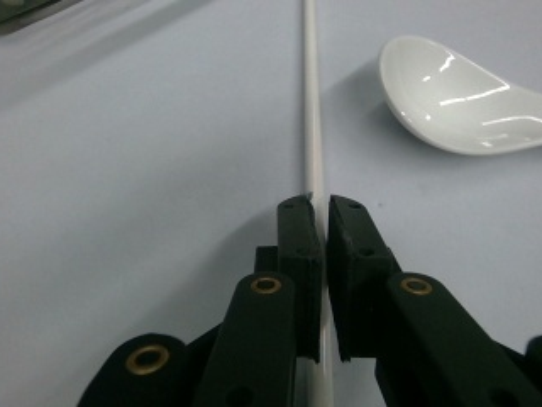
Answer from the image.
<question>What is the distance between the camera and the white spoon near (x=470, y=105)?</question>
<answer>4.3 in</answer>
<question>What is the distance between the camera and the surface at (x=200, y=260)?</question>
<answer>4.6 in</answer>
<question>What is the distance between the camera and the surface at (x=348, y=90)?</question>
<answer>5.6 in</answer>
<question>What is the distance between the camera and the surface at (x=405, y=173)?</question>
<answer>5.1 in</answer>
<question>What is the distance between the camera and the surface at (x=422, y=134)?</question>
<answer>3.8 in</answer>
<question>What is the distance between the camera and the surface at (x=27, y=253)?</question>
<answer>4.6 in</answer>
